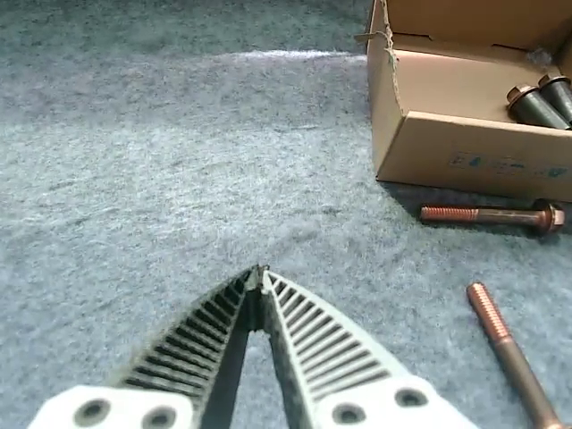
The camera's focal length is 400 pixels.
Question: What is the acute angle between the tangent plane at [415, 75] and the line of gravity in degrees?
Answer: 89

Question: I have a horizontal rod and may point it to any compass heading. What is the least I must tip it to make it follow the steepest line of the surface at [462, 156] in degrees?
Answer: 88

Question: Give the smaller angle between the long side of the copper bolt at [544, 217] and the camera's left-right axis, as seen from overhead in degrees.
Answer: 1

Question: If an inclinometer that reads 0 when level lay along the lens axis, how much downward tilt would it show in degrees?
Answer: 57

